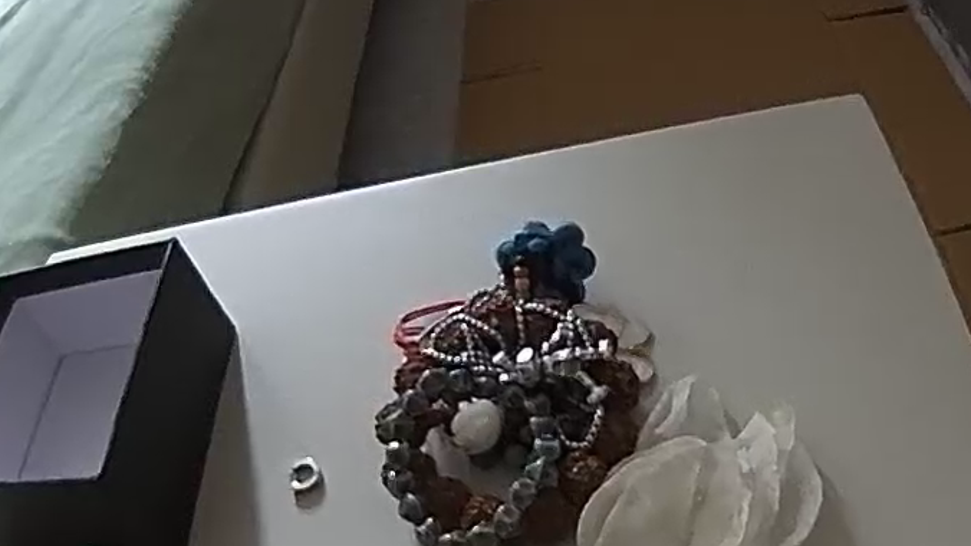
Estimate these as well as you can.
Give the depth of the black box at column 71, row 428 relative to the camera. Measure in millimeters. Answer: Approximately 369 millimeters.
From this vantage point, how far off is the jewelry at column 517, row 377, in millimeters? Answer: The depth is 301 millimeters.
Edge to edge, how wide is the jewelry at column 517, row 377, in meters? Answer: 0.084 meters
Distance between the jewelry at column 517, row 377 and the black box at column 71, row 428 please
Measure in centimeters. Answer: My estimate is 21.6 centimeters.
